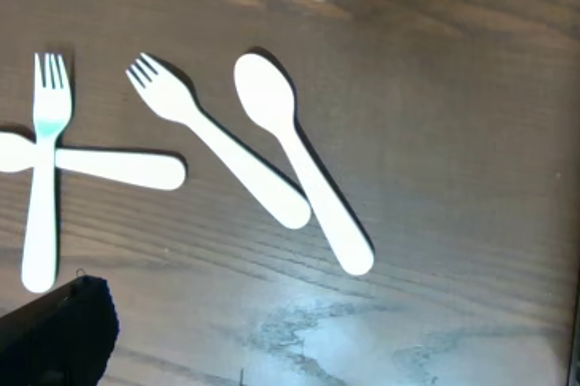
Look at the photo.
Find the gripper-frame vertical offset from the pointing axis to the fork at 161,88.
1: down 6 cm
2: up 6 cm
1
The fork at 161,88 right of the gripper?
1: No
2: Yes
1
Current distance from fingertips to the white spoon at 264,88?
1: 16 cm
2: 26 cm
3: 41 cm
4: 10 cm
2
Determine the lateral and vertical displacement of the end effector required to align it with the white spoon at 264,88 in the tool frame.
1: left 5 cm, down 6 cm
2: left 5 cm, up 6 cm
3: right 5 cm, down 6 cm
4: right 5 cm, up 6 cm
1
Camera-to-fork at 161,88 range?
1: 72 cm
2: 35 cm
2
